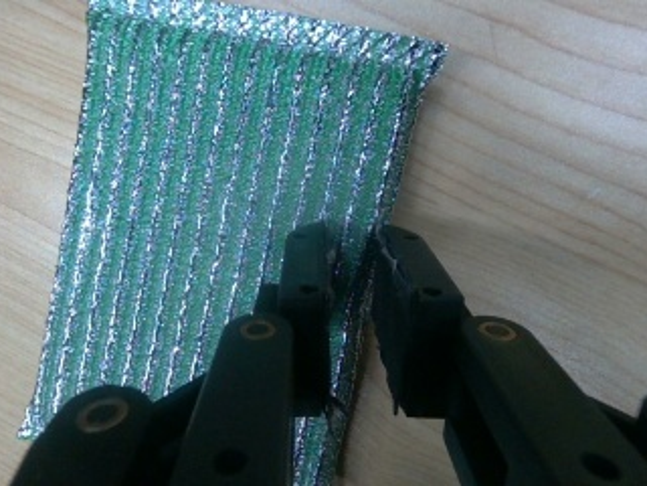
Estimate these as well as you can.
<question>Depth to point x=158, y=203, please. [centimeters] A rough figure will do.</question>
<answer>11</answer>
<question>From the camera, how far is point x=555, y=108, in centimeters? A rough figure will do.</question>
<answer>11</answer>
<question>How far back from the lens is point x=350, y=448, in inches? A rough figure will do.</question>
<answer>5</answer>
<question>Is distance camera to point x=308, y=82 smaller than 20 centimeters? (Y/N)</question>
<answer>Y</answer>
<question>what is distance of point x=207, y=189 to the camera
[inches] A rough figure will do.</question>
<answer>4</answer>
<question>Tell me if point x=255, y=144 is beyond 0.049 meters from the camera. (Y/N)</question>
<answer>Y</answer>
